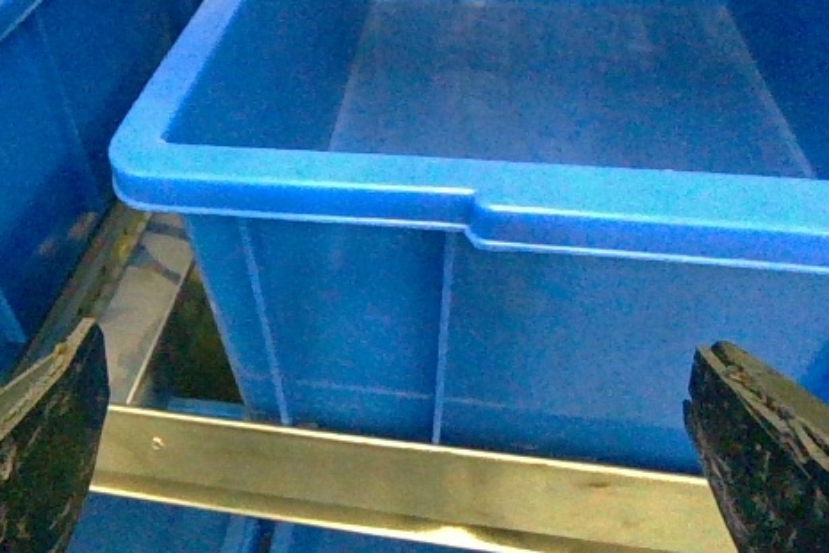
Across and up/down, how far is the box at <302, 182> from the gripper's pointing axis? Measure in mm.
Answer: 19 mm to the left, 31 mm down
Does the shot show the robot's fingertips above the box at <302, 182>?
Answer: no
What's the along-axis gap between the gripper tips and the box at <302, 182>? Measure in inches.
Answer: 4.3 in
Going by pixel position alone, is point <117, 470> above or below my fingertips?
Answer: below
